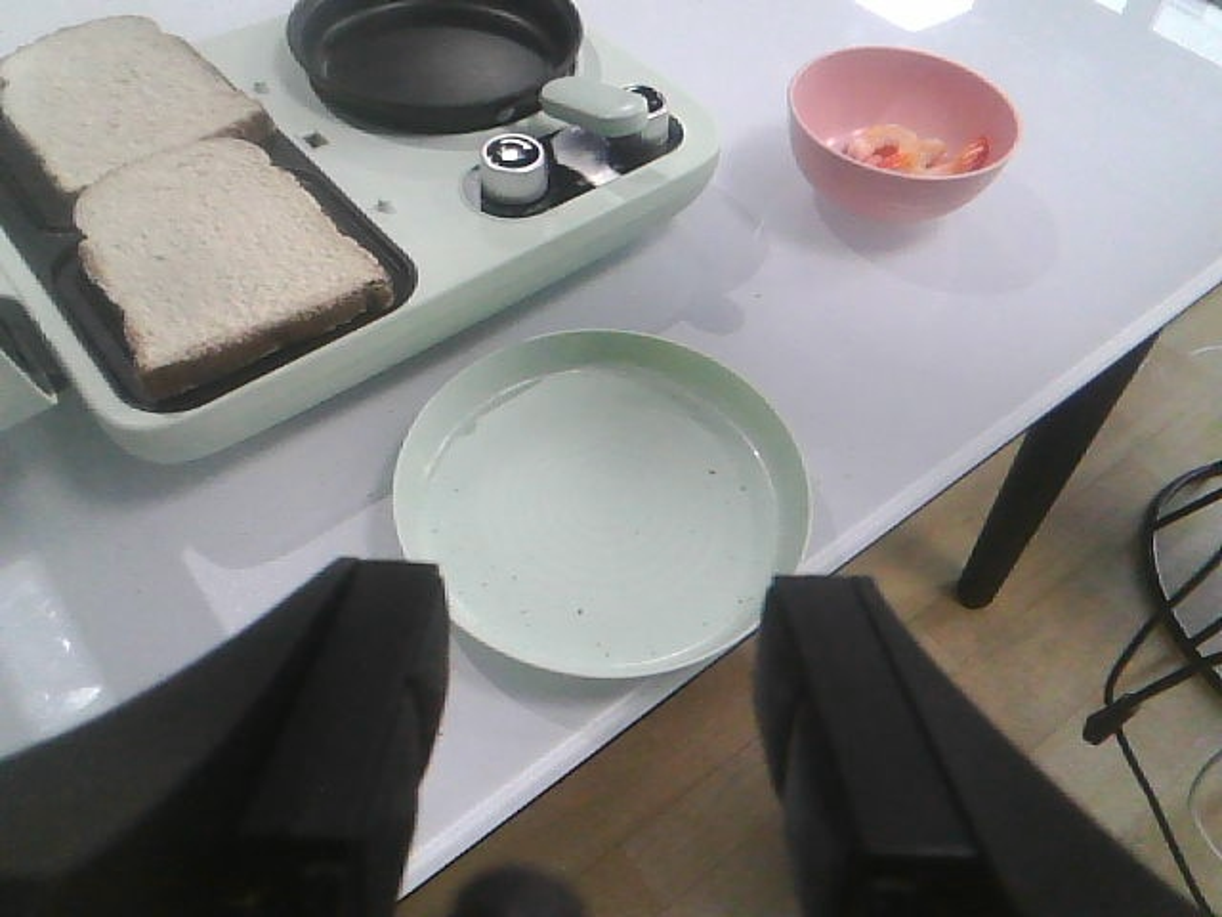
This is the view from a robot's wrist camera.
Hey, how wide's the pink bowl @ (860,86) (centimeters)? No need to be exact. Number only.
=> 13
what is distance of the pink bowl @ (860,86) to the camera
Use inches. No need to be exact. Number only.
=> 24
